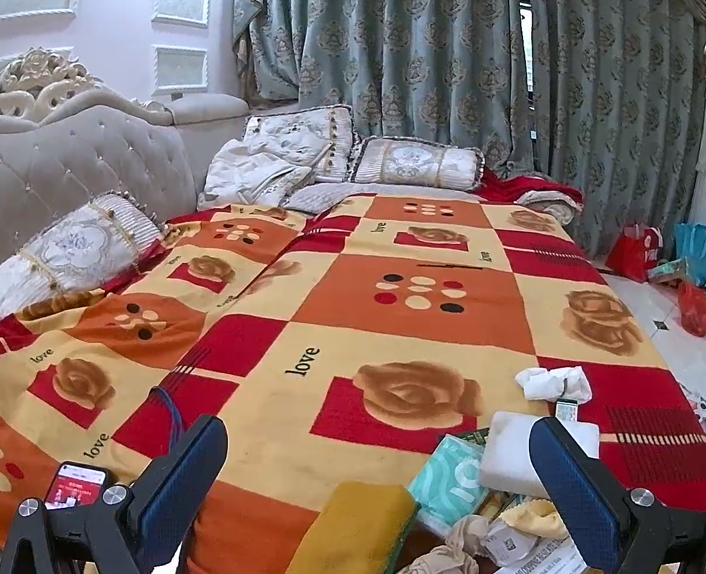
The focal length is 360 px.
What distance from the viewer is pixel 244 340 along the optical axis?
46.1cm

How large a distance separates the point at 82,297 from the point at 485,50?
2.118 metres

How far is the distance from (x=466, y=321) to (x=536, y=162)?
1818mm

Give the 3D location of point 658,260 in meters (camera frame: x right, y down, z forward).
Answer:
(1.983, -0.236, 1.733)

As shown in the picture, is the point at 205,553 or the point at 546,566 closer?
the point at 546,566

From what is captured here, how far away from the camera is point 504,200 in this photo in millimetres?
1469

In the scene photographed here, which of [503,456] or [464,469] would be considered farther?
[464,469]

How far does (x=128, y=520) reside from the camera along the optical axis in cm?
5.8

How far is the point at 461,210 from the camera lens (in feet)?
3.310

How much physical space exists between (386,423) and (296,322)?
0.216 meters

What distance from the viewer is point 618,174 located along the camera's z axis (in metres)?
1.745

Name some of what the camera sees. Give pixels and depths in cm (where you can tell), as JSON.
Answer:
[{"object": "tufted headboard", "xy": [33, 185]}, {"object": "white foam block", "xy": [517, 456], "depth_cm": 20.6}, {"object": "yellow sponge", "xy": [348, 547], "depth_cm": 18.1}, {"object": "teal tissue pack", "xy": [448, 480], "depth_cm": 22.9}, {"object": "crumpled white tissue", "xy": [556, 382], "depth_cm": 31.9}]

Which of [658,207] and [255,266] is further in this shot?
[658,207]

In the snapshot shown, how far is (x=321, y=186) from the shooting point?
174.7 centimetres

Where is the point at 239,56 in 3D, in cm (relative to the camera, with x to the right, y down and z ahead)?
(-77.8, -155.0, 197.3)

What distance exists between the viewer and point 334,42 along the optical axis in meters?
1.803

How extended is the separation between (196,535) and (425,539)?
0.597 feet

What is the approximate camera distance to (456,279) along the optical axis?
0.603 m
